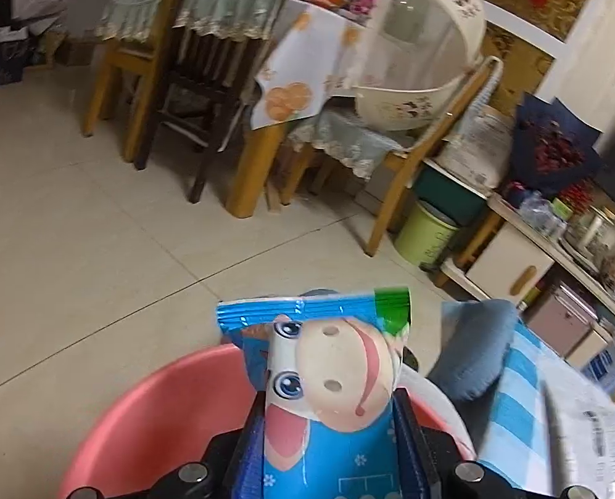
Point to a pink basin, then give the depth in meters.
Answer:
(141, 415), 0.152 meters

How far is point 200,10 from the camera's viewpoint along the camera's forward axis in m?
0.97

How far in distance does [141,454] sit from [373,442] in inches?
4.82

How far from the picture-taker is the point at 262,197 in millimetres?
1548

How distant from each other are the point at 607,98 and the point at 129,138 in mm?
2005

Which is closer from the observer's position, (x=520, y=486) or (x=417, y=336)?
(x=520, y=486)

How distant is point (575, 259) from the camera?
1189 mm

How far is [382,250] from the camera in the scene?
62.05 inches

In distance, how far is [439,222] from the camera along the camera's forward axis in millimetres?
1472

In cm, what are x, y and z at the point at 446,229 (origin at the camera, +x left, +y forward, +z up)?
(-56.4, 147.2, 9.3)

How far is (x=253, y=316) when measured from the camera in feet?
0.43

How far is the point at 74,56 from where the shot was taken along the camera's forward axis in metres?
2.37

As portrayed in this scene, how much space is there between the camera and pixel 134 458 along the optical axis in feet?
0.47

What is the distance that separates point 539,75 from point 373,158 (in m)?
0.88

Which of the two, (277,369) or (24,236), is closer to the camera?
(277,369)

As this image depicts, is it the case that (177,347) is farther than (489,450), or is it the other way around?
(177,347)

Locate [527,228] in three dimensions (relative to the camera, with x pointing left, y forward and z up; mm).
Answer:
(-801, 1227, 103)

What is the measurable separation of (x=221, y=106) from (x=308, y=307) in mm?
1183
